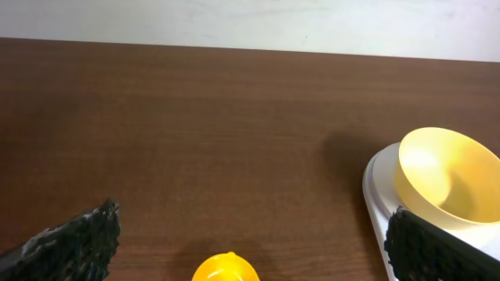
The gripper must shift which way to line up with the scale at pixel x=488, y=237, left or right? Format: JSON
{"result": "right"}
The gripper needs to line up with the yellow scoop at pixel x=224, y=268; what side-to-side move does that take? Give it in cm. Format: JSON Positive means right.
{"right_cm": -3.1}
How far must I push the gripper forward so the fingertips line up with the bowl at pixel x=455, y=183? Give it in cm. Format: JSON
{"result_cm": 20.7}
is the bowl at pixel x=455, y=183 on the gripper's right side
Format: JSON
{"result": true}
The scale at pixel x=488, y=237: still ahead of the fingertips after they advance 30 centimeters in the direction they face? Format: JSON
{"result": false}
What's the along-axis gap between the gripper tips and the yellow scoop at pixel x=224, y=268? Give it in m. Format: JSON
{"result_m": 0.117}
